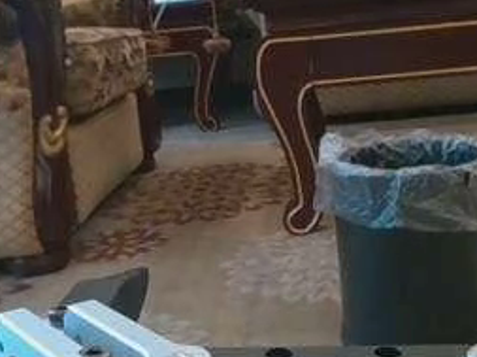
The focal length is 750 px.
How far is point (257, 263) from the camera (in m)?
1.409
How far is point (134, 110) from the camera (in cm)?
215.6
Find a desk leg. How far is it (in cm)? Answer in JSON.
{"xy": [281, 74], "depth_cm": 150.7}
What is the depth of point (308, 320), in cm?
114.2
